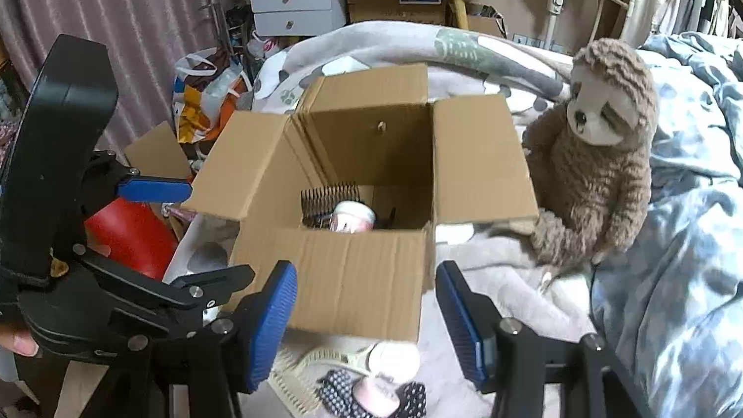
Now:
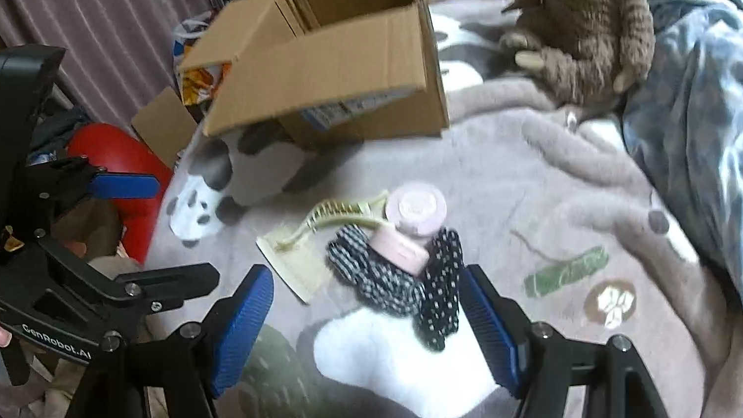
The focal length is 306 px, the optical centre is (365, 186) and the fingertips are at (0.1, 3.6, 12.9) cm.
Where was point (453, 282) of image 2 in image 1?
out of view
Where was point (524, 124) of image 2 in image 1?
[501, 288]
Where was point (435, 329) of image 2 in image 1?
out of view
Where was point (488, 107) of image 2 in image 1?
[472, 268]
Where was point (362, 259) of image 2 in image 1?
[347, 401]
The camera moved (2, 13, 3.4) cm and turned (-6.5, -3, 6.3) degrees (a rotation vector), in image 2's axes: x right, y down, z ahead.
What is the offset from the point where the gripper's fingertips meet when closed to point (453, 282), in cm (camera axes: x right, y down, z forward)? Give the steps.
In image 1: out of view, so can't triangulate
Depth by eye ≈ 21.8 cm
Right of the camera ≈ 6.7 cm
Down from the camera ≈ 7.3 cm
From the fingertips = (right, down, depth) - fingertips = (6.7, 7.3, 21.8) - (0.1, 3.6, 12.9) = (6.6, 3.7, 8.9) cm
Between the fingers? no
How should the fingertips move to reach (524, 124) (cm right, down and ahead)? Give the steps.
In image 1: (501, 288)
Lens distortion: too large to triangulate
Depth by eye ≈ 28.1 cm
Right of the camera ≈ 16.5 cm
Down from the camera ≈ -6.4 cm
From the fingertips = (right, down, depth) - fingertips = (16.5, -6.4, 28.1) - (0.1, 3.6, 12.9) = (16.4, -10.0, 15.2) cm
Between the fingers? no
